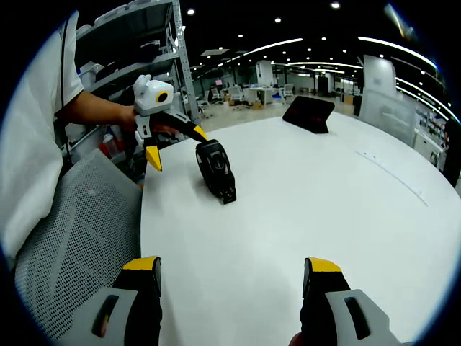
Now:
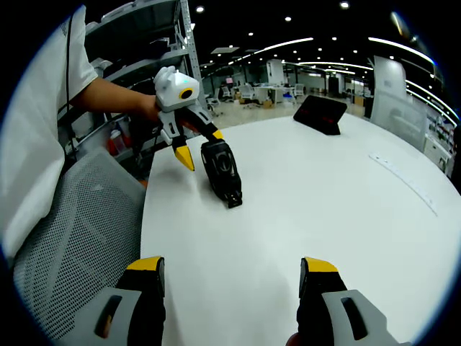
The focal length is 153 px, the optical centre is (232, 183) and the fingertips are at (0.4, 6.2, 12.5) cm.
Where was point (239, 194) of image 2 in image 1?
[233, 191]
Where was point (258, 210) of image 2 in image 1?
[251, 207]
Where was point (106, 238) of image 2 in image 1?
[105, 239]
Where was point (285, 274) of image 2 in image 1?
[282, 272]
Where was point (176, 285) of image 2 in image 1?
[172, 284]
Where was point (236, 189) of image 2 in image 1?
[230, 186]
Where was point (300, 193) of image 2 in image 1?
[291, 189]
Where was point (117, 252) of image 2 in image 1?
[116, 252]
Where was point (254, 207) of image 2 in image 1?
[248, 205]
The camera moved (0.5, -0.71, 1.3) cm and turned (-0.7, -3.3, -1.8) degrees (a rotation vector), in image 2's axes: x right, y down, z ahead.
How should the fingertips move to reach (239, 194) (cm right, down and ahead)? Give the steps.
Same point in image 1: (233, 191)
Lens distortion: small
Without the rotation = (233, 191) rotated by (0.7, 3.3, 1.8) degrees = (242, 189)
Disparity in y = 189 - 194 = -5 px, too small to triangulate
Estimated depth ~ 23.9 cm
Right of the camera = (x - centre x) * depth / focal length = (239 - 232) * 23.9 / 153 = 1.1 cm
Down from the camera = (y - centre y) * depth / focal length = (194 - 183) * 23.9 / 153 = 1.7 cm
Offset = (right, down, depth) - fingertips = (1.1, 1.7, 23.9) - (0.4, 6.2, 12.5) = (0.7, -4.5, 11.4) cm
Is that point where the fingertips would close? no
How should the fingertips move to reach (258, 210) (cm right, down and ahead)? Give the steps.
Same point in image 1: (251, 207)
Lens distortion: small
Without the rotation = (251, 207) rotated by (0.7, 3.3, 1.8) degrees = (259, 206)
Disparity in y = 206 - 210 = -4 px, too small to triangulate
Estimated depth ~ 22.8 cm
Right of the camera = (x - centre x) * depth / focal length = (258 - 232) * 22.8 / 153 = 3.9 cm
Down from the camera = (y - centre y) * depth / focal length = (210 - 183) * 22.8 / 153 = 4.0 cm
Offset = (right, down, depth) - fingertips = (3.9, 4.0, 22.8) - (0.4, 6.2, 12.5) = (3.5, -2.2, 10.3) cm
Is that point where the fingertips would close? no
